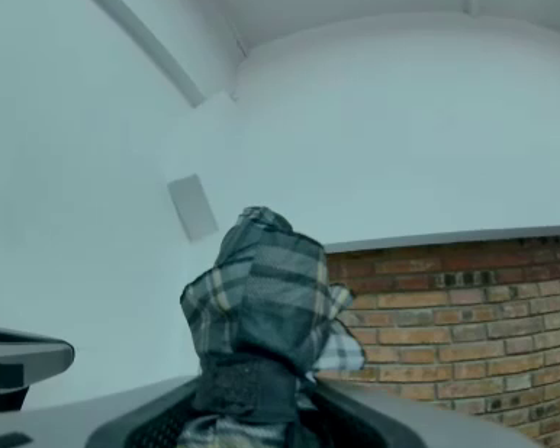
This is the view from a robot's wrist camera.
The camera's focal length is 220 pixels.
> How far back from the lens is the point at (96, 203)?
49.2 cm.
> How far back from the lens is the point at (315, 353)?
8.2 cm.
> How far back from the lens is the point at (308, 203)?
75.7 cm.
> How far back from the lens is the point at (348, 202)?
70.9 cm.
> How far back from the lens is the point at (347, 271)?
76.5 cm.
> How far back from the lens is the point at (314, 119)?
93.5 cm.
